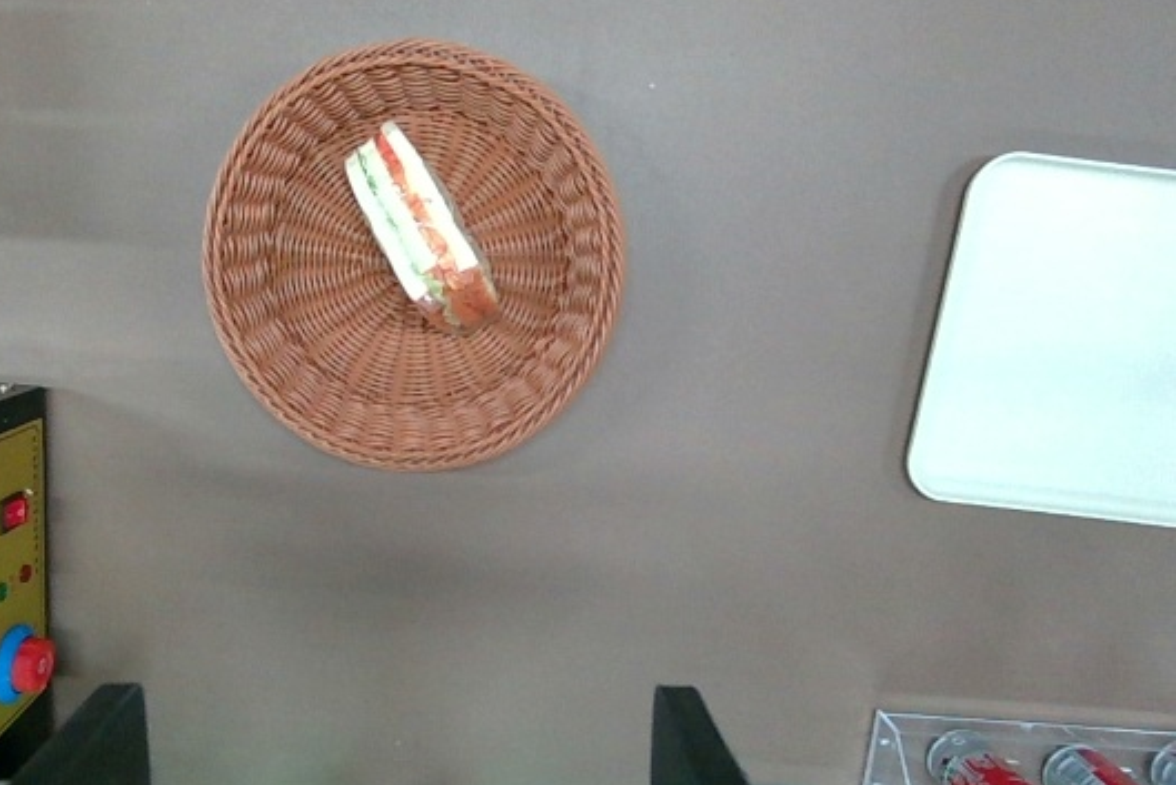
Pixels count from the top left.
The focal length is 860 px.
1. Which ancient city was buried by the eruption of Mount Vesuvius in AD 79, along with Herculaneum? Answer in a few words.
The Roman city of Pompeii
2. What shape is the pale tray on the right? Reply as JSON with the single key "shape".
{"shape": "rectangle with rounded corners"}
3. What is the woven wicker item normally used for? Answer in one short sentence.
It is normally used for holding or serving things such as bread and other food.
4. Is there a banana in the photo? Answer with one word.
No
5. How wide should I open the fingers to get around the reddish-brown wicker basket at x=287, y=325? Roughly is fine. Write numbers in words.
Twenty-nine centimetres.
